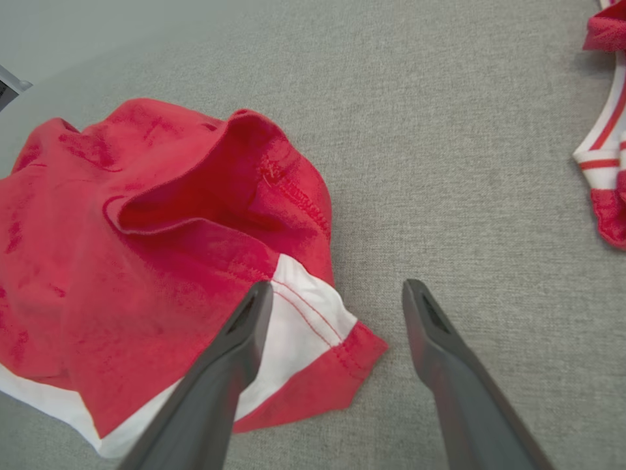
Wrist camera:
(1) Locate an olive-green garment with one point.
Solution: olive-green garment not visible
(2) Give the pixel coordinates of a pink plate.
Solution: no pink plate in view
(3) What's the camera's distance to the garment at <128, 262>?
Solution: 11.1 centimeters
